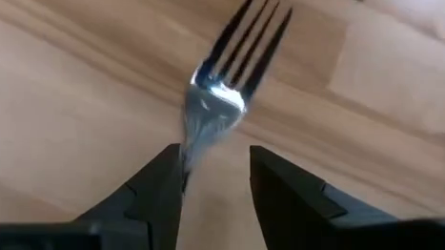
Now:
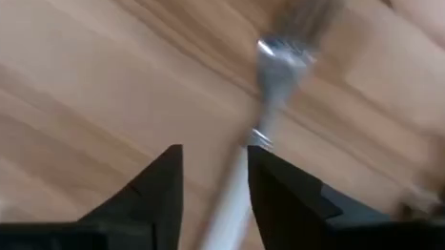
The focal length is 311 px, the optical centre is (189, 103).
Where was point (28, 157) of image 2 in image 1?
out of view
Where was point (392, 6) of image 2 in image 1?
[363, 0]
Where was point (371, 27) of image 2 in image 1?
[345, 26]
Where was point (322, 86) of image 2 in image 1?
[304, 100]
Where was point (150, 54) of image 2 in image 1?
[92, 92]
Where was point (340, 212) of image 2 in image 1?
on the gripper
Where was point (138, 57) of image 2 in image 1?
[79, 97]
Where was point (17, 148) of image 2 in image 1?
out of view
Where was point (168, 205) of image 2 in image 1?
on the gripper
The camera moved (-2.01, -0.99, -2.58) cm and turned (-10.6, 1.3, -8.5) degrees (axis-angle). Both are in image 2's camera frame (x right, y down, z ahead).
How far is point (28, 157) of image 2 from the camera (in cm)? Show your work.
In image 1: out of view, so can't triangulate
Depth ≈ 14.1 cm
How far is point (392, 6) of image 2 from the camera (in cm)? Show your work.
In image 1: (363, 0)
Lens distortion: small
With the camera's turn undone = (363, 0) rotated by (10.6, -1.3, 8.5) degrees = (385, -37)
Disparity in y = -37 - 6 = -43 px
Pixels from centre = -37 - 103 = -140 px
Depth = (focal length × move down - pixels from centre × move ahead) / disparity = (311 × (-0.99) - (-140) × (-2.58)) / (-43) = (-307.89 - 361.2) / (-43) = -669.09 / (-43) = 15.6 cm
